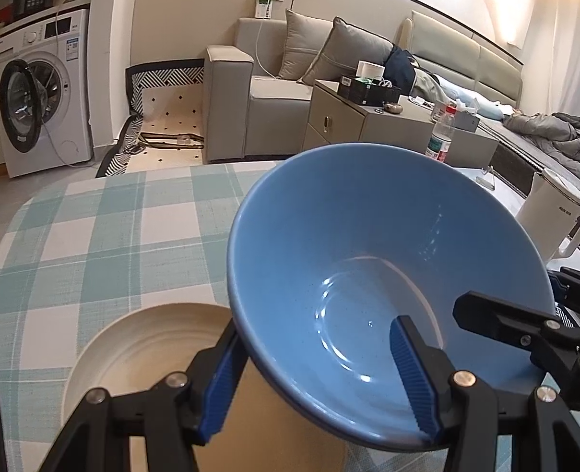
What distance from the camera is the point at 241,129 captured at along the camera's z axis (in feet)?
4.32

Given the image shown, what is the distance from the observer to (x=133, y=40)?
4.531ft

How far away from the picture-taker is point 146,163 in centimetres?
135.6

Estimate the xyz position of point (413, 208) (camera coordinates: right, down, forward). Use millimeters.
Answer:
(83, -19, 186)

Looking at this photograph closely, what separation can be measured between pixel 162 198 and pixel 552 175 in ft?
2.60

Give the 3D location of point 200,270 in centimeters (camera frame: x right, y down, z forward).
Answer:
(-9.8, 3.6, 31.1)

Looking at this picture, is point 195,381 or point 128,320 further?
point 128,320

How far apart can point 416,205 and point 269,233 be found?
0.10 m

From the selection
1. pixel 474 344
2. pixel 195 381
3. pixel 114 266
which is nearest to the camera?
pixel 195 381

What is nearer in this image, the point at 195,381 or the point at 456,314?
the point at 195,381

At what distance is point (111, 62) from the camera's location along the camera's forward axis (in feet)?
3.60

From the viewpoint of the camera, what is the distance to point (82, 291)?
258 millimetres

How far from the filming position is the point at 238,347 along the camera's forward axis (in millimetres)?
102

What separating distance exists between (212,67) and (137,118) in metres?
0.94

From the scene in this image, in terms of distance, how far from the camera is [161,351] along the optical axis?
0.21 meters

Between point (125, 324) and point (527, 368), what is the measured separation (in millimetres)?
265

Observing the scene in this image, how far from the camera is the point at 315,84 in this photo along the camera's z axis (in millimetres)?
1056
